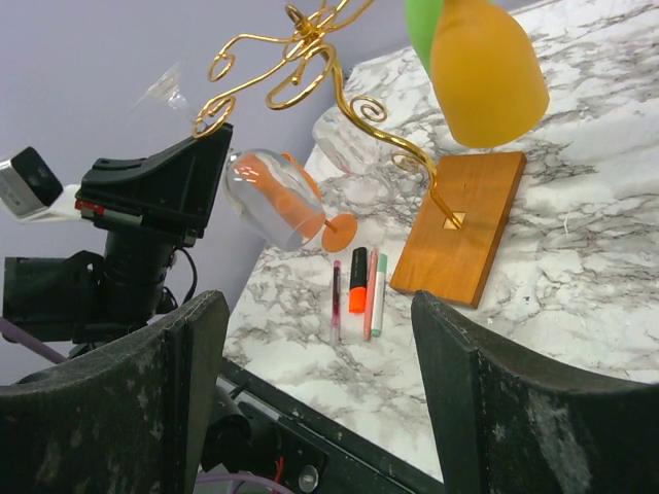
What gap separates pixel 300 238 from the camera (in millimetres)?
385

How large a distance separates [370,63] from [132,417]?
0.942 meters

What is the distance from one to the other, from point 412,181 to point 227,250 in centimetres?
39.2

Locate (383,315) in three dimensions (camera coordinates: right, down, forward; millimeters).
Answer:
(69, 89, 549)

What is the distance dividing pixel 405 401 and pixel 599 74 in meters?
0.482

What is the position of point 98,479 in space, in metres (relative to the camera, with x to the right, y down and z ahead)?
(-0.042, 0.041, 0.071)

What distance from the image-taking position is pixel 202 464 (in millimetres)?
453

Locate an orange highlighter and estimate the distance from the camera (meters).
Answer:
(357,289), 0.583 meters

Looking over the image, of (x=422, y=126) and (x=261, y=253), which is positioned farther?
(x=261, y=253)

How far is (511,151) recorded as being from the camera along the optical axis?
54.3 centimetres

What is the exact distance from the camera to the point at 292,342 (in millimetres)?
636

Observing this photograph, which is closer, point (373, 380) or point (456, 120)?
point (456, 120)

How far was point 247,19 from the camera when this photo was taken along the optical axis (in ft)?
2.613

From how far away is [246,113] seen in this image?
0.812 meters

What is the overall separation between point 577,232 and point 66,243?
698mm

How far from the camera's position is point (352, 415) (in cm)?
50.7

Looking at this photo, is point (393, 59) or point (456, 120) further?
point (393, 59)

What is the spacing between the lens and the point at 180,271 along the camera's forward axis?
2.434ft
